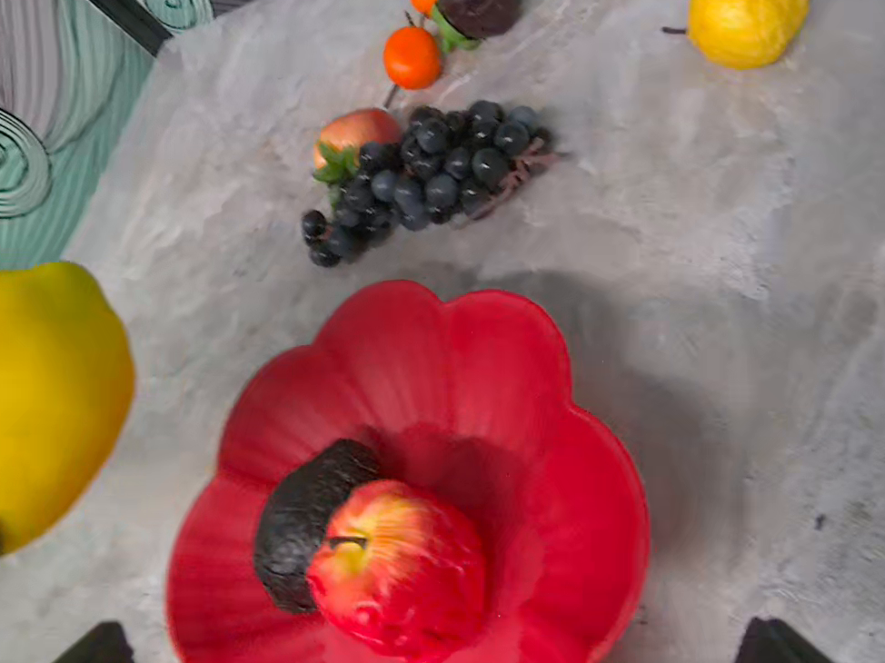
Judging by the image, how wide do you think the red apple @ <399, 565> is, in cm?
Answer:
Looks like 7.6cm.
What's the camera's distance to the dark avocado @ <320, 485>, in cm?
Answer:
About 30.5cm.
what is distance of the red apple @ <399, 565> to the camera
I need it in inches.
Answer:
9.4in or so.
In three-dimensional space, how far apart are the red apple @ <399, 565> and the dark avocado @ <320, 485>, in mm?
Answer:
It's about 80mm.
